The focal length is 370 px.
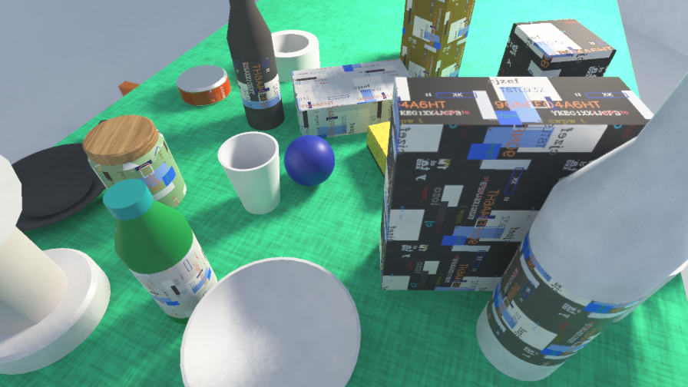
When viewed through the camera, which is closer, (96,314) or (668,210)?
(668,210)

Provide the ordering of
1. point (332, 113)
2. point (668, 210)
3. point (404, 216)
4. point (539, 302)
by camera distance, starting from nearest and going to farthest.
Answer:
point (668, 210), point (539, 302), point (404, 216), point (332, 113)

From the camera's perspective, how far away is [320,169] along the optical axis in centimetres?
46.3

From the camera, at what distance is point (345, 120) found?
556mm

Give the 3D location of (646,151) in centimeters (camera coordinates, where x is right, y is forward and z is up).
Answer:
(14.7, 18.1, 2.0)

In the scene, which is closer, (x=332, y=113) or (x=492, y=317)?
(x=492, y=317)

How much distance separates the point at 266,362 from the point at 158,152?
258 mm

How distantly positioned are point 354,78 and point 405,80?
12.77 inches

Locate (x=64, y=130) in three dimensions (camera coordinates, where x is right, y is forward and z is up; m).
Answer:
(-1.563, 2.084, 0.354)

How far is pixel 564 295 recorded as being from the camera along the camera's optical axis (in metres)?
0.235

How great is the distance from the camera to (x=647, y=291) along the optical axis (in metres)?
0.217

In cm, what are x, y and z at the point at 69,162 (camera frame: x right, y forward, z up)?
(-39.3, 53.4, 4.4)

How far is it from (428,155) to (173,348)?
30.1cm

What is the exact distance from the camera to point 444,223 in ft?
1.022

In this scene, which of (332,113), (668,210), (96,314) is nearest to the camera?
(668,210)

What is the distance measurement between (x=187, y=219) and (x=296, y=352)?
0.224 meters

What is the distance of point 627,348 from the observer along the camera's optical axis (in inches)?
13.86

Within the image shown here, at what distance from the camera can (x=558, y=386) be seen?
33.1 centimetres

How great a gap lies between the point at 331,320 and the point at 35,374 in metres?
0.277

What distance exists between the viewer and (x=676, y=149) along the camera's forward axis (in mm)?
170

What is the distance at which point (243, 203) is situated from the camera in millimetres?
464

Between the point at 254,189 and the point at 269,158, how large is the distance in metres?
0.053

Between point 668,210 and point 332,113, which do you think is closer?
point 668,210
